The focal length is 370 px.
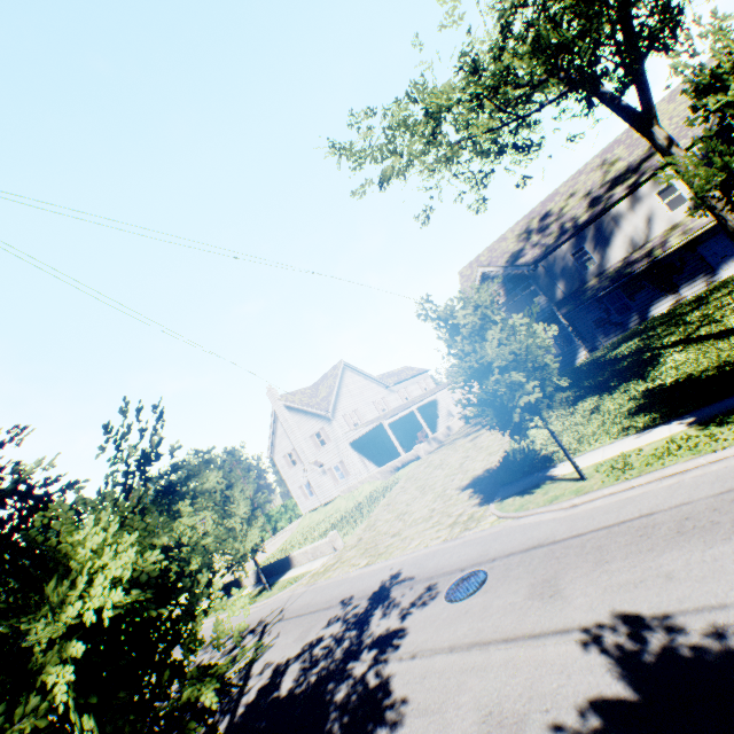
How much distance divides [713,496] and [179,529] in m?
25.5

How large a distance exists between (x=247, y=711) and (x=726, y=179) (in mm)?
15099

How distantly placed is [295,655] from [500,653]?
22.6 ft

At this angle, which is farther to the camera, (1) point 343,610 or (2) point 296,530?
(2) point 296,530

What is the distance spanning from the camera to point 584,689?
4.41 metres

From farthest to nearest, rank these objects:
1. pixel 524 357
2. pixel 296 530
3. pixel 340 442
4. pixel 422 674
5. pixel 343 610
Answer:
pixel 296 530 > pixel 340 442 > pixel 343 610 > pixel 524 357 > pixel 422 674

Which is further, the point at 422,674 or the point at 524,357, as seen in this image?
the point at 524,357

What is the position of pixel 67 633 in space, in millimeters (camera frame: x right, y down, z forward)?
(-1850, 1645, 2264)

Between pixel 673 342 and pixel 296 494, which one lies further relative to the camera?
pixel 296 494

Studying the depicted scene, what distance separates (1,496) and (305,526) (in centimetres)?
3463

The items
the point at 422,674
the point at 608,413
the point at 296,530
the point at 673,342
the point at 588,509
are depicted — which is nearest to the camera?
the point at 422,674

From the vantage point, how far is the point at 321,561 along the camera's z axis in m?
18.9

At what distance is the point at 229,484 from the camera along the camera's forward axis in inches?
814

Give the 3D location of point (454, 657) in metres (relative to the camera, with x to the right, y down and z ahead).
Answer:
(1.50, 4.96, 6.26)

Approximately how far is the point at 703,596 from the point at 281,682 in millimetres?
9148

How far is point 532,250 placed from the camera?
25.5 meters

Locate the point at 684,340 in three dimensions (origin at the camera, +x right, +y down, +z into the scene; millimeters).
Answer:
(12684, -1078, 14680)

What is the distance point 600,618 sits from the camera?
5266 mm

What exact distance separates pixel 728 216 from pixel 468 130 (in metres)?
9.01

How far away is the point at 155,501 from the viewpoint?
2459 mm

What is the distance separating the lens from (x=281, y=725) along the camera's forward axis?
7.34 meters

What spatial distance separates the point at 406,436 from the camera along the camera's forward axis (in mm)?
39094

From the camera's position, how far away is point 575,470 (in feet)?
32.2
